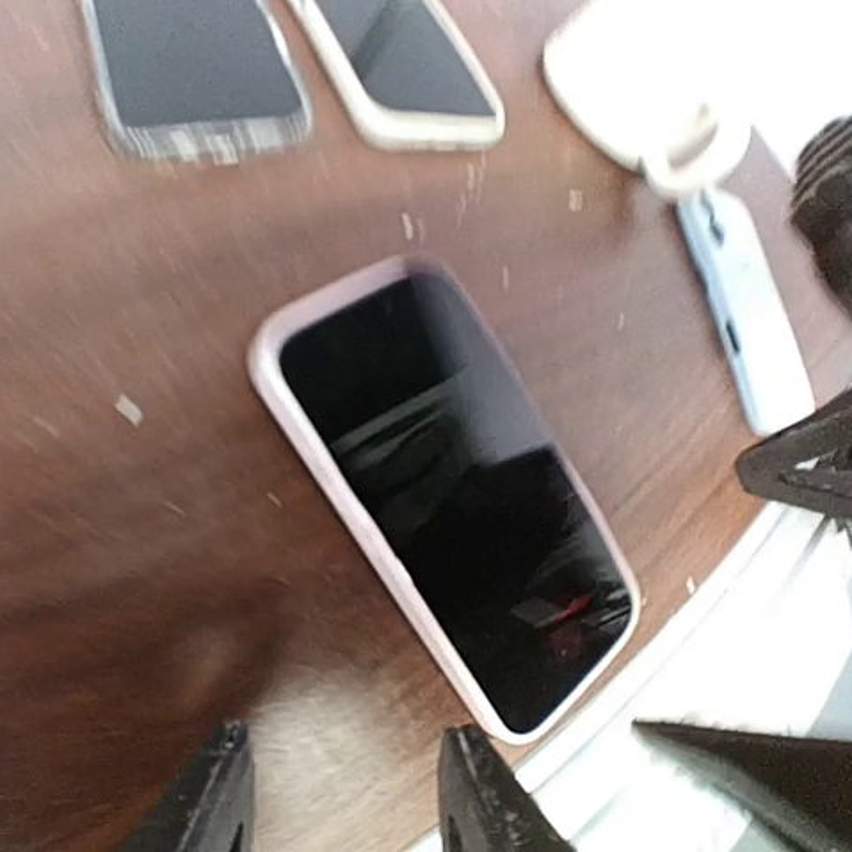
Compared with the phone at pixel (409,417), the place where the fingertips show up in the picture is lower.
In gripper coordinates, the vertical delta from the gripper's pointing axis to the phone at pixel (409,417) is 2 centimetres up.
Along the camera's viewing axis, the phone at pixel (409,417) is 18 centimetres out.
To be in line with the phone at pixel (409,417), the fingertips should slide 2 centimetres right.
